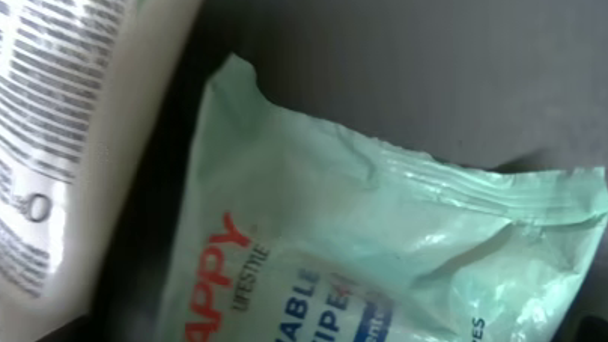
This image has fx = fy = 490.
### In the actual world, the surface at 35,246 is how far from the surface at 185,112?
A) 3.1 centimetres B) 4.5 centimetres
B

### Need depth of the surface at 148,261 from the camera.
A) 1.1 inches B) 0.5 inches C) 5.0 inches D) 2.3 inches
C

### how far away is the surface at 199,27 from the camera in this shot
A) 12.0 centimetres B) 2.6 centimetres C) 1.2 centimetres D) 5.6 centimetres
A

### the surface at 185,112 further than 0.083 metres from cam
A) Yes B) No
A

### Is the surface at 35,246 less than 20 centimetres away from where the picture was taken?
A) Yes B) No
A

